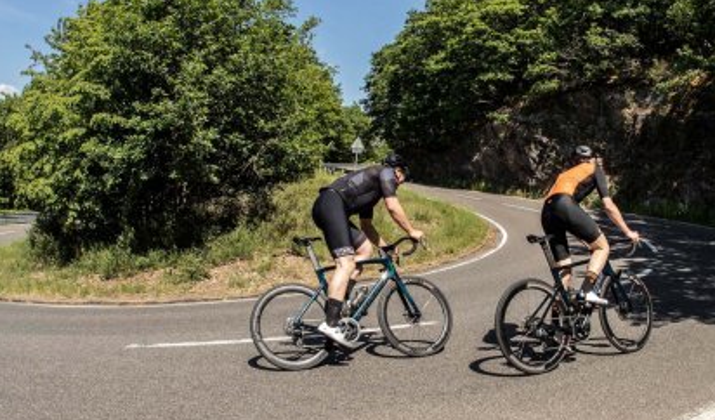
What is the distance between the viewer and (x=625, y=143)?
31.0 metres

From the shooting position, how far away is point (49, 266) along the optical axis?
1700 cm

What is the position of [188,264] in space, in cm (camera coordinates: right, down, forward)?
(-334, 112, 1481)

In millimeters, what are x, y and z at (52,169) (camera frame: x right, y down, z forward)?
(-6472, -838, 16415)

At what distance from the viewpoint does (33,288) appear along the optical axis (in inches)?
576

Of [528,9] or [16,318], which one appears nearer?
[16,318]

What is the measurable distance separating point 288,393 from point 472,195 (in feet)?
107

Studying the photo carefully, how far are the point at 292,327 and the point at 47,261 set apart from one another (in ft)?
41.4

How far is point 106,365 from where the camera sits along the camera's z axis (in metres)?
7.31

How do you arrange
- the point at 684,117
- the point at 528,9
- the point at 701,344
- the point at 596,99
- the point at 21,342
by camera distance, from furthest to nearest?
the point at 528,9, the point at 596,99, the point at 684,117, the point at 21,342, the point at 701,344

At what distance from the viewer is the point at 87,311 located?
38.1 feet

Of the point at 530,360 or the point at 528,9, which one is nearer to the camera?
the point at 530,360

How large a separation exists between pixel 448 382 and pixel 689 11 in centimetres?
2677

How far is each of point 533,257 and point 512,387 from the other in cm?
943

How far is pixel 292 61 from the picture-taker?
56.1 ft

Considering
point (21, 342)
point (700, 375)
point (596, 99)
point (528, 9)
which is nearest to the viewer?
point (700, 375)

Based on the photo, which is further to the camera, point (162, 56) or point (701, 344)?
point (162, 56)

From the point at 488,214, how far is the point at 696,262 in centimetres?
1314

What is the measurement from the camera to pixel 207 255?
15.1m

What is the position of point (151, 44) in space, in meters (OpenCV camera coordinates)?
(-4.08, -3.33, 15.30)

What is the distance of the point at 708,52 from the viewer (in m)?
27.6

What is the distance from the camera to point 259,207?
56.2 feet

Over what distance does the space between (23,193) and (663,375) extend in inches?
608
